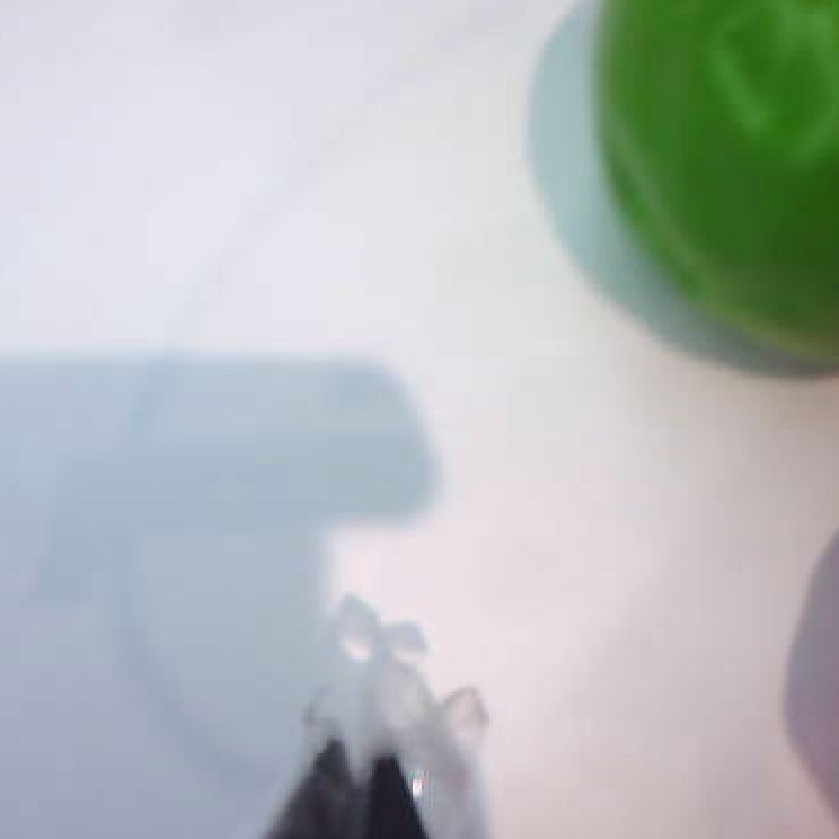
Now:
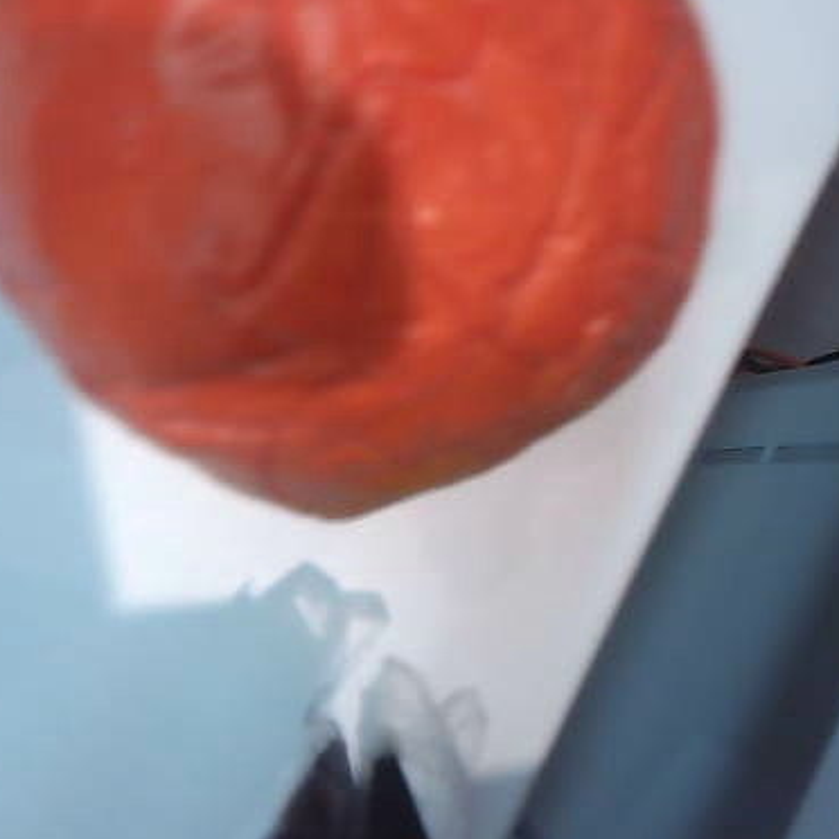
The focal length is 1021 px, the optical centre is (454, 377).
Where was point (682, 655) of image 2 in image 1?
out of view
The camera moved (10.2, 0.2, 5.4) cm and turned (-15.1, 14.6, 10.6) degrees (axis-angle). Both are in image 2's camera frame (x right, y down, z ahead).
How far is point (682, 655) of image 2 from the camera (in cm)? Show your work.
In image 1: out of view, so can't triangulate
Estimated depth ≈ 45.5 cm
